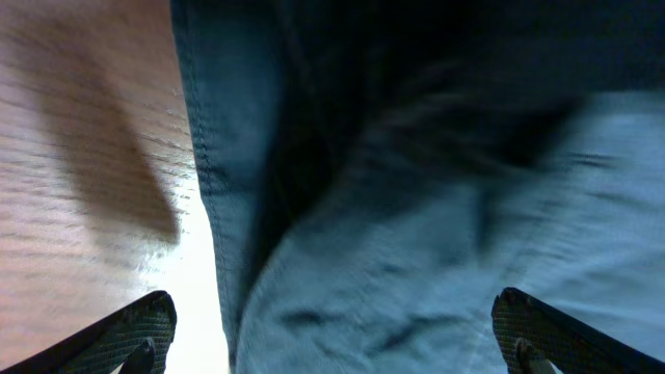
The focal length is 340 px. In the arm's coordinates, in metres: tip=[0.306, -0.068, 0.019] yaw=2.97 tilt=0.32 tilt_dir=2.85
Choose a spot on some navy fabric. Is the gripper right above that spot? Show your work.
Navy fabric: pixel (375, 240)
Where the gripper would land: (306, 244)
Offset right in the picture ≈ 0.027 m
Offset up in the picture ≈ -0.004 m
Picture right, in the arm's axes = (cos(yaw), sin(yaw)) = (cos(2.97), sin(2.97)) = (-0.985, 0.171)
Picture up, in the arm's axes = (-sin(yaw), cos(yaw)) = (-0.171, -0.985)
Move = offset right × picture right + offset up × picture up = 0.027 × (-0.985, 0.171) + (-0.004) × (-0.171, -0.985) = (-0.026, 0.009) m
Target = tip + move = (0.306, -0.068) + (-0.026, 0.009) = (0.280, -0.059) m
Distance to move = √((-0.026)² + 0.009²) = 0.028 m
Lined up (within 0.02 m)? 0.028 ≥ 0.02, so no
